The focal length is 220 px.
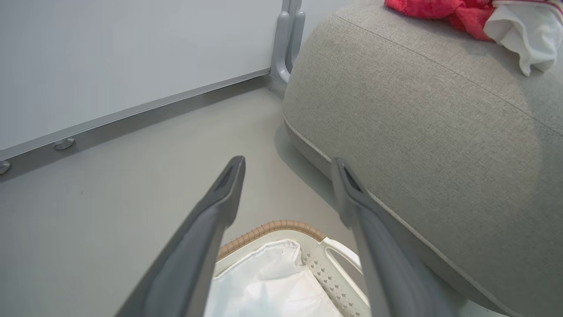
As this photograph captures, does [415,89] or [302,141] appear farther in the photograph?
[302,141]

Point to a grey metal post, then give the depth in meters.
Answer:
(288, 39), 0.648 meters

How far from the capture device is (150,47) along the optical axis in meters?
0.400

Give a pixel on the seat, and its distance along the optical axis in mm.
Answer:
(440, 132), 260 mm

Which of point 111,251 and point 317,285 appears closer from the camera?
point 317,285

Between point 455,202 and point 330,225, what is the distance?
0.225m

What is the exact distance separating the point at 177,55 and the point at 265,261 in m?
0.434

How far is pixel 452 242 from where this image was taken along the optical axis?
0.296 metres

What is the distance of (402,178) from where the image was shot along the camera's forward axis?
1.023 ft

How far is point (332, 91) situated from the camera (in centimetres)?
34.0

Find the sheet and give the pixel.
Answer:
(268, 286)

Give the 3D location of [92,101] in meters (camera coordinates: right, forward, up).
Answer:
(-0.354, 0.384, 0.093)

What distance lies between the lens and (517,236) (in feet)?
0.773

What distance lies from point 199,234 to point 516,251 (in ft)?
1.212

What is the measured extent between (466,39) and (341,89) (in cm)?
17.1

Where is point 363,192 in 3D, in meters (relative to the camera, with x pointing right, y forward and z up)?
(0.033, 0.085, -0.017)

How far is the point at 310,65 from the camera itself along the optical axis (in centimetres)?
36.1

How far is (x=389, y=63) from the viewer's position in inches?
11.10

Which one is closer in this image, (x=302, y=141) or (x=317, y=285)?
(x=317, y=285)

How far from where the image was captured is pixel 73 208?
35.6 cm
